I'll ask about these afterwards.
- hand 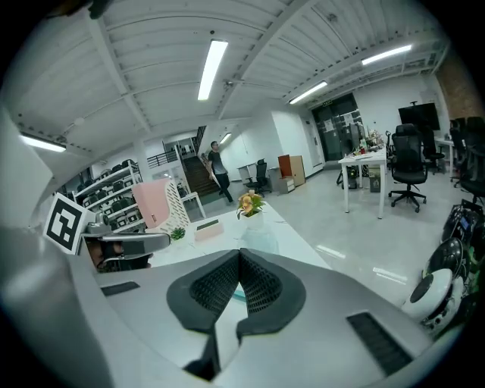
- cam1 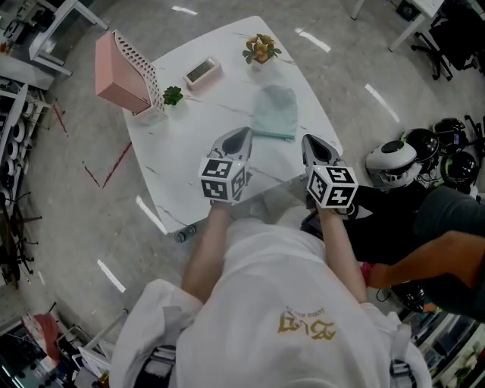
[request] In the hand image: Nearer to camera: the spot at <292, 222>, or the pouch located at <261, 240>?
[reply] The pouch located at <261, 240>.
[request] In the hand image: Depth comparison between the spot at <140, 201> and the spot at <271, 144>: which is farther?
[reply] The spot at <271, 144>.
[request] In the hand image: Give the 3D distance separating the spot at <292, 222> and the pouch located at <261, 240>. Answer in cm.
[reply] 159 centimeters.
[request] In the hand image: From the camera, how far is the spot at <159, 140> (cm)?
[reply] 369 centimeters.
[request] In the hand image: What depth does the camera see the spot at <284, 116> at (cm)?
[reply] 313 centimeters.
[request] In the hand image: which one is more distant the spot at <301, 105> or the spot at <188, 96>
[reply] The spot at <301, 105>.
